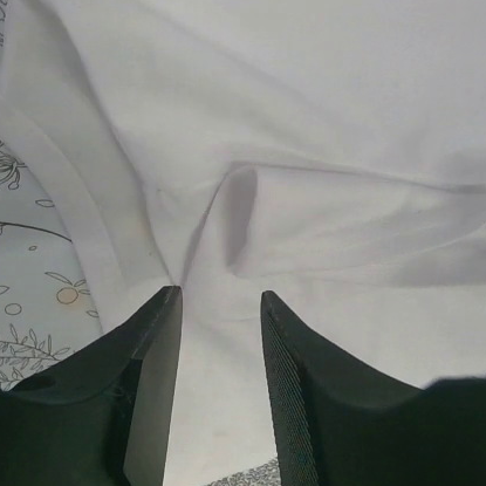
Input: In this wrist-cam shot, is the white fabric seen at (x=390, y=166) right of the fingers?
a. Yes
b. No
Output: a
Input: Along the gripper's forward direction, how far do the fingertips have left to the white fabric?
a. 3 inches
b. 7 inches
Output: a
